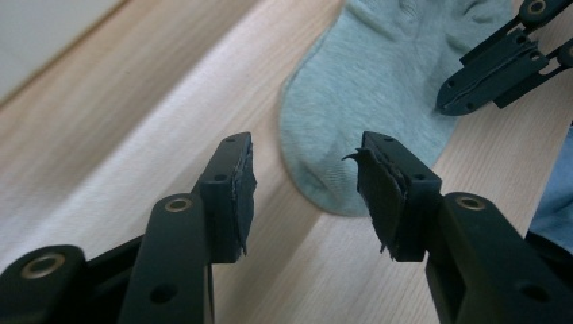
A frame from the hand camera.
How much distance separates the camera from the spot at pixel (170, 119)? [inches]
4.9 inches.
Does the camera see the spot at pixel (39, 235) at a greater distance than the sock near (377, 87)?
Nope.
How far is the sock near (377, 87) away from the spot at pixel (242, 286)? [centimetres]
10.3 centimetres.
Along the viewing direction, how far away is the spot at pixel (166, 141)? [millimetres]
121 millimetres.
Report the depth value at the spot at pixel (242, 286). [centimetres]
11.3 centimetres.
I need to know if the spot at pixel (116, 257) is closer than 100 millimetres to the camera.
Yep.
